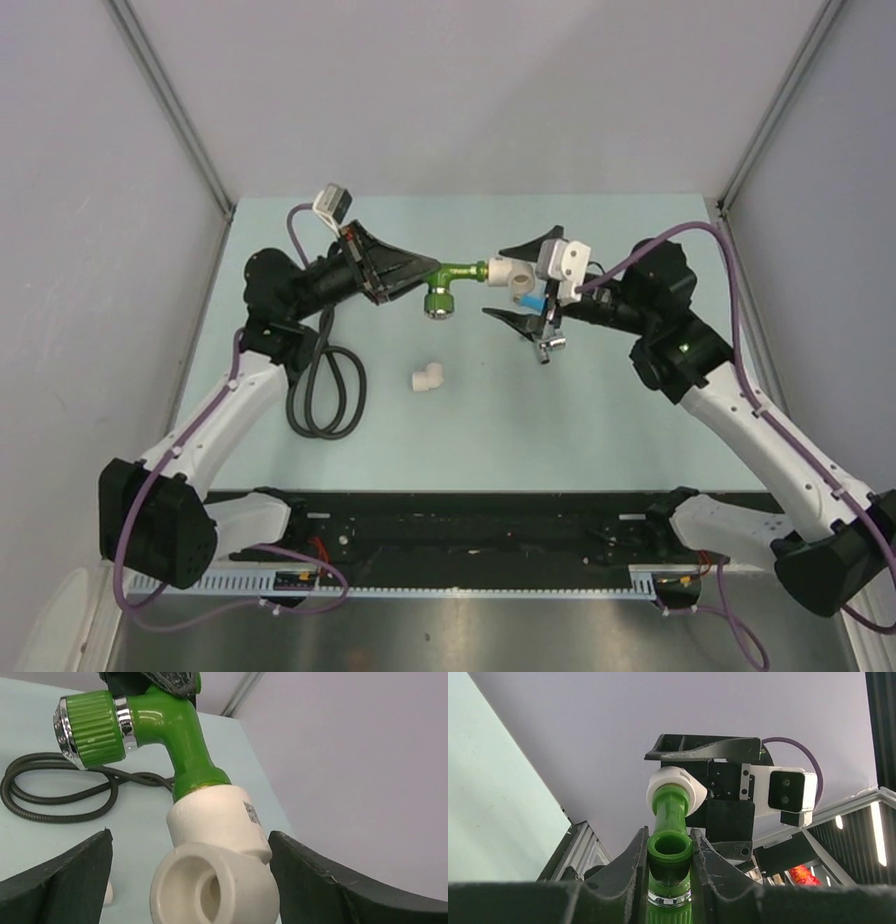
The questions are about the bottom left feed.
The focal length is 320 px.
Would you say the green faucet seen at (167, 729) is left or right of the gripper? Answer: left
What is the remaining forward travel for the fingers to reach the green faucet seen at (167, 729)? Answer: roughly 1.8 in
